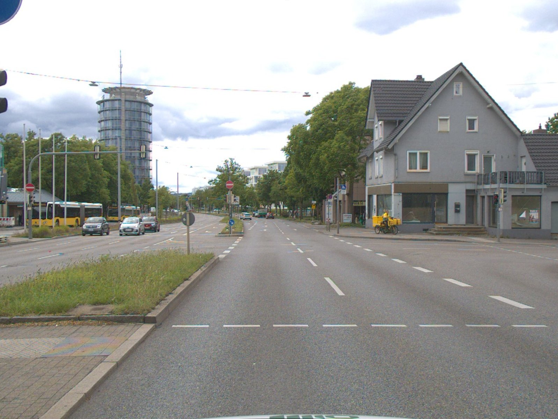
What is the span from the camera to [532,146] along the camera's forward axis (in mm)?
40358

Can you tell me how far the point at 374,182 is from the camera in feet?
161

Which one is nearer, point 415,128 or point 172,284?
point 172,284

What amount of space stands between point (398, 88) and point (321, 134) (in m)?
13.4

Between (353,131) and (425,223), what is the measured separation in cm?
1837

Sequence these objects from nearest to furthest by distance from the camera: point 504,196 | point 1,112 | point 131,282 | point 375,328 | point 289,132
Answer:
point 1,112 → point 375,328 → point 131,282 → point 504,196 → point 289,132

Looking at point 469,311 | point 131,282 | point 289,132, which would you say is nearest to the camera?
point 469,311

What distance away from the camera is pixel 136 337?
700 centimetres

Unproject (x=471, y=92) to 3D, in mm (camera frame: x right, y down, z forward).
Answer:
(14397, -8338, 41943)

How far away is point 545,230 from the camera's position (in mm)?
38034

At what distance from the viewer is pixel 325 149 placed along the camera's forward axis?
190ft

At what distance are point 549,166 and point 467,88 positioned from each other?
794cm

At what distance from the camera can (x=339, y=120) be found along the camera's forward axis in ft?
191

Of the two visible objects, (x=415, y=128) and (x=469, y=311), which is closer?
(x=469, y=311)

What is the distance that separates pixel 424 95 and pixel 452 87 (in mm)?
4470

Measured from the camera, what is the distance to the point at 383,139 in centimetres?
4531

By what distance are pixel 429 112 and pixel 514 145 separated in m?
6.86

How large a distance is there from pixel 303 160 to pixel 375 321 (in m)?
52.0

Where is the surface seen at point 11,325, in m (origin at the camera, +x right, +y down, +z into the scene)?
(-3.62, 1.49, 7.66)

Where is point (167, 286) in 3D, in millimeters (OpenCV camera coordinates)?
(-1969, 1295, 9960)

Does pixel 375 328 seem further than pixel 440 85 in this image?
No

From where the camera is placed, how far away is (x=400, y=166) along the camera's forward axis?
1646 inches

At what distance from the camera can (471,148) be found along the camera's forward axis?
42.0m
